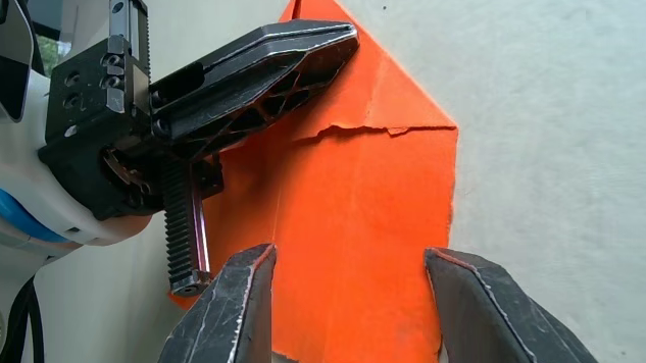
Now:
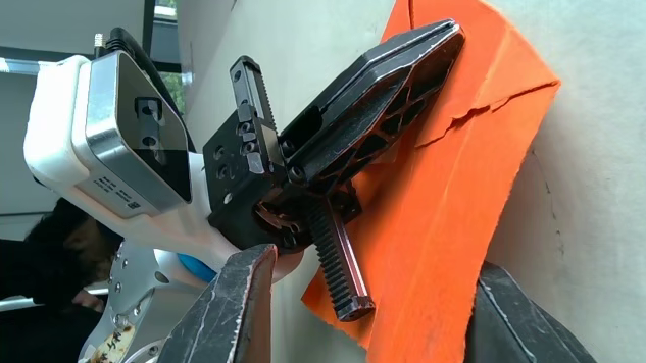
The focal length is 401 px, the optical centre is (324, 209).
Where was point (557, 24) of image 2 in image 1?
[407, 54]
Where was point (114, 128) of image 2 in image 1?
out of view
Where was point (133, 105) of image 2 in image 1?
out of view
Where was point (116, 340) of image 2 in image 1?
out of view
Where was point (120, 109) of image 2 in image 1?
out of view
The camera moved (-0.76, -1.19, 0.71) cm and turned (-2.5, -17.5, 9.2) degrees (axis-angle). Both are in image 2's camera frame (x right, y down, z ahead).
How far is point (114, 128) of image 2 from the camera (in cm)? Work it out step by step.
Same point in image 1: out of view, so can't triangulate
Estimated depth ~ 10.5 cm
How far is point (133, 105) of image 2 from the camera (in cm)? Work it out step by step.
Same point in image 1: out of view, so can't triangulate
Estimated depth ~ 11.7 cm
